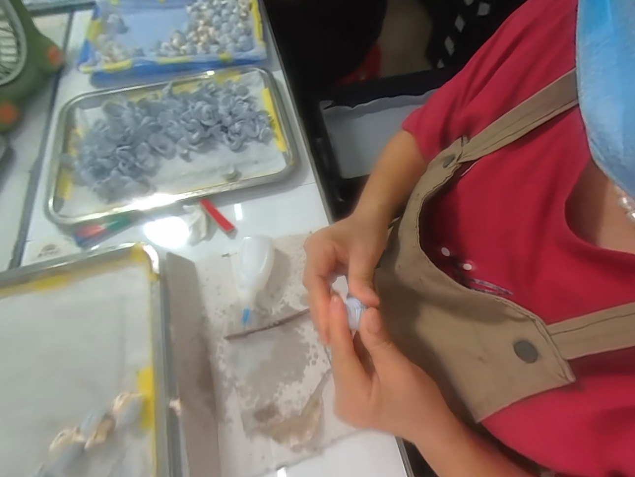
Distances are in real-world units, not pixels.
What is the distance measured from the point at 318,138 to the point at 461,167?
0.621m

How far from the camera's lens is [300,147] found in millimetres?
452

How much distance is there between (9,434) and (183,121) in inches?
16.31

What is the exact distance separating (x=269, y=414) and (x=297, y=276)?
0.149 metres

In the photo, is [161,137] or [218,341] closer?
[218,341]

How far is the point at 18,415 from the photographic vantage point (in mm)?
295

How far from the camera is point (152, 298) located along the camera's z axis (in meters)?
0.339

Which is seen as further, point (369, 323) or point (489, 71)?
point (489, 71)

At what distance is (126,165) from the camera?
42.6cm

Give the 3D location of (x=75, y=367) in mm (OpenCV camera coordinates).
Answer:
(-262, 139, 319)

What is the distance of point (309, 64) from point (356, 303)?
41.15 inches

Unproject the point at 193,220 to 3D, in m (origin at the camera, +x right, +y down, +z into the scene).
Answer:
(-0.163, -0.024, 0.388)

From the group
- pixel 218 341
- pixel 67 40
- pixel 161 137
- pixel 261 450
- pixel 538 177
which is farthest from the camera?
pixel 67 40

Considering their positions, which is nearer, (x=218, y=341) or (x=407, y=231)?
(x=407, y=231)

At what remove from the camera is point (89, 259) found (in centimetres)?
36.4

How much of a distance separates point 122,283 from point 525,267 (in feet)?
1.349

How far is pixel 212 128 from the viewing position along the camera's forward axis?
1.486 feet

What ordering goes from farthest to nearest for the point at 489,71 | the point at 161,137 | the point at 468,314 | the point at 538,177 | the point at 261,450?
1. the point at 161,137
2. the point at 261,450
3. the point at 489,71
4. the point at 468,314
5. the point at 538,177

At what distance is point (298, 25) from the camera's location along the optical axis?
2.728 ft

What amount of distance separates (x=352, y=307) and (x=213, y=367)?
183 mm

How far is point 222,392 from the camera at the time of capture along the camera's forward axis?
306 mm

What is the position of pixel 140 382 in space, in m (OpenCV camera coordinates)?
(-0.186, 0.151, 0.309)

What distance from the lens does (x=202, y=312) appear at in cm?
34.5
